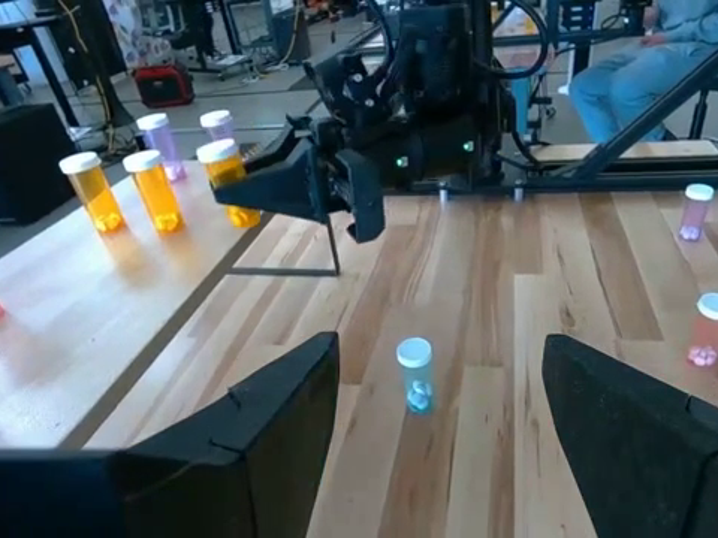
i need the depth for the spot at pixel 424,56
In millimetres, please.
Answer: 321 millimetres.
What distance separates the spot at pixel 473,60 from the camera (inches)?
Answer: 13.2 inches, roughly.
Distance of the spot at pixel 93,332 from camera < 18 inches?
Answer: Yes
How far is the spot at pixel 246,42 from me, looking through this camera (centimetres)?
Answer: 570.7 centimetres, roughly.
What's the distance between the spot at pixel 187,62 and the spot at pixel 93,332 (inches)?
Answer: Roughly 234.1 inches.
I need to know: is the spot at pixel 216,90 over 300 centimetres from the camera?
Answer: Yes
